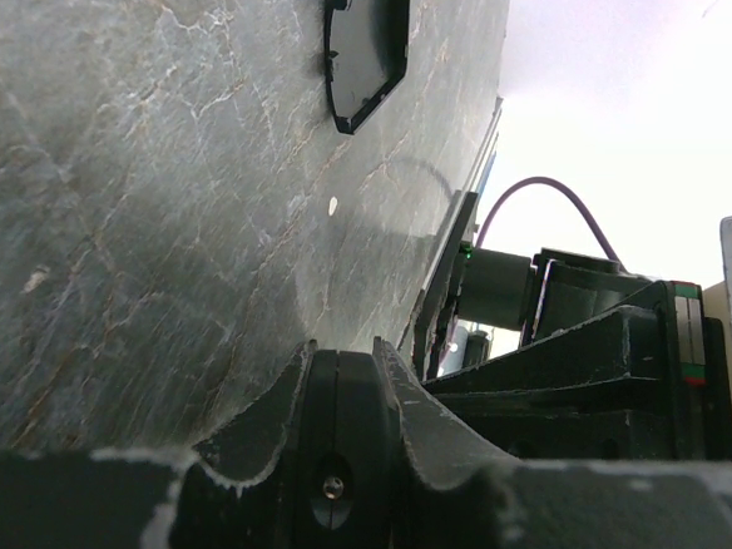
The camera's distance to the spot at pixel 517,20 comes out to 60.7 centimeters.
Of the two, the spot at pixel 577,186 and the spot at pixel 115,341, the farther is the spot at pixel 577,186.
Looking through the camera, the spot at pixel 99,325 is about 8.5 centimeters away.
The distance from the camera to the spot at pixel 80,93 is 7.3 centimeters.
